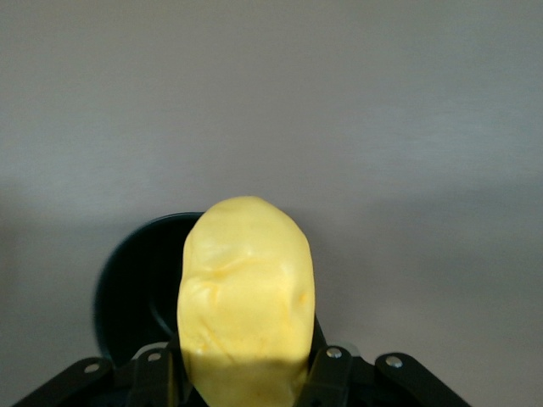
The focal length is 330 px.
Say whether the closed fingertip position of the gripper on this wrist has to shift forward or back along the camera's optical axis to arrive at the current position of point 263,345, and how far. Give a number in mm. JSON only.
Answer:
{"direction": "back", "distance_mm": 52}

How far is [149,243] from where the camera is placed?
11.25 inches

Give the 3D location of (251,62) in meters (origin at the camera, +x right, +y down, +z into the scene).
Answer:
(-0.022, -0.140, 0.321)

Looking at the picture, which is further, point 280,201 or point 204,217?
point 280,201

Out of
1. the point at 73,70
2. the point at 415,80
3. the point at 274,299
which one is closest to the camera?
the point at 274,299

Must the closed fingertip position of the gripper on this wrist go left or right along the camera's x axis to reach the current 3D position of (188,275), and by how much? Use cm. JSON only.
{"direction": "left", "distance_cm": 1.9}

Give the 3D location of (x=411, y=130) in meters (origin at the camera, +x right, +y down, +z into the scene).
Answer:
(0.132, -0.071, 0.312)

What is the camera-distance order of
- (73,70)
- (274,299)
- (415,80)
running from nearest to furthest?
(274,299)
(415,80)
(73,70)

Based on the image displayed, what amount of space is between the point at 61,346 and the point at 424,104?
1.492ft

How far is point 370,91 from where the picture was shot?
31.3cm

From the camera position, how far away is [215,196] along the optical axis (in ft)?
1.090

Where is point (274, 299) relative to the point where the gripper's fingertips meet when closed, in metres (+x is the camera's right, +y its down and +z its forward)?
(0.011, -0.027, -0.052)

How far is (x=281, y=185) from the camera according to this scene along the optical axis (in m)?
0.326

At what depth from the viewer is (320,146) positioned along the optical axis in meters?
0.320

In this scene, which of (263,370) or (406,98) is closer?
(263,370)

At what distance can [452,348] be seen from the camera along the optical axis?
320 millimetres

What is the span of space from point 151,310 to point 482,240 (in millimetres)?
327

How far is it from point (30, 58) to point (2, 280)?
24.2cm

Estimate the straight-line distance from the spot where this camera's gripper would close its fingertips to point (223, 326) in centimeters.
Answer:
5.6

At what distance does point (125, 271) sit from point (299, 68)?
0.807 feet

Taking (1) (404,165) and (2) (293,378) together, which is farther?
(1) (404,165)

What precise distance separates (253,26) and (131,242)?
0.760 feet

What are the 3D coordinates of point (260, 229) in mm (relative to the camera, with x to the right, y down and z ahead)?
(-5, 9, 120)

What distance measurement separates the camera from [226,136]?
328mm

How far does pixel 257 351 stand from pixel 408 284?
25.2cm

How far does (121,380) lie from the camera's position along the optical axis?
10.9 centimetres

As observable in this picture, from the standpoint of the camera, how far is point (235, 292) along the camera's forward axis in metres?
0.111
